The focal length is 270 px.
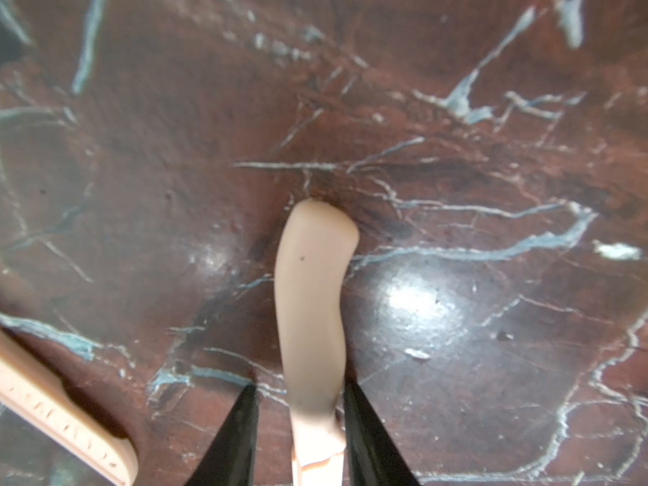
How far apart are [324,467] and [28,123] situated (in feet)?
0.435

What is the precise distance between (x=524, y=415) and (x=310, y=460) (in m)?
0.078

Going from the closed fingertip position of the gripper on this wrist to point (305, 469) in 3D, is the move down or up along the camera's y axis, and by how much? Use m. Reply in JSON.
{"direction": "down", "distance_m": 0.031}

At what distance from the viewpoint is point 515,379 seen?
9.6 centimetres

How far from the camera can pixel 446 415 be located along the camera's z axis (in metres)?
0.103

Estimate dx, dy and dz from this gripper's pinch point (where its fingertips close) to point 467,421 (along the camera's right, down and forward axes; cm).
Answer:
(6.1, 1.1, 0.9)

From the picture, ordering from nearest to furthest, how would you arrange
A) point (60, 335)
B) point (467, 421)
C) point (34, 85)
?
point (34, 85)
point (60, 335)
point (467, 421)

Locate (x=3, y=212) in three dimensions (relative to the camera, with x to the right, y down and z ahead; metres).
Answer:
(-0.087, -0.008, 0.065)

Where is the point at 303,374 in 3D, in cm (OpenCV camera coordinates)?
(-0.7, 3.8, 8.3)

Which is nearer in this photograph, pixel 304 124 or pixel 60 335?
pixel 304 124

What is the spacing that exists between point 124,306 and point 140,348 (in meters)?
0.016

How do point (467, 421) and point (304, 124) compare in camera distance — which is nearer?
point (304, 124)

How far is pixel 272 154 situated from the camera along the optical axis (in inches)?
2.51

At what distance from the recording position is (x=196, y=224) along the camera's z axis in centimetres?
6.9

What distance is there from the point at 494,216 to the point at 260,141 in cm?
6.0

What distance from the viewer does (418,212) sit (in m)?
0.071

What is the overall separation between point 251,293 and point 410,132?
0.188 ft

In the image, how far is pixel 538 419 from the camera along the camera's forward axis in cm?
10.5

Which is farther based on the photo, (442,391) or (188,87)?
(442,391)

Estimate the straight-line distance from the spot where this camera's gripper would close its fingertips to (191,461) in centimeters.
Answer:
6.1

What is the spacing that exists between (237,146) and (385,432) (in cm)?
7.8

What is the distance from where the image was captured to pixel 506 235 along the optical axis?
75 millimetres

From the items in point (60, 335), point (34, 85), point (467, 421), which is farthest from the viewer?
point (467, 421)

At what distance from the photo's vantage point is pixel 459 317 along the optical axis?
8.5cm

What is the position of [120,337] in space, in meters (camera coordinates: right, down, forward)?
(-0.067, 0.029, 0.083)

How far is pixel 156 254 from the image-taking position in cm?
7.2

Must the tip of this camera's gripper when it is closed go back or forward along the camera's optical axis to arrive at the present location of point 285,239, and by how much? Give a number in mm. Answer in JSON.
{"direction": "back", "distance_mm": 25}
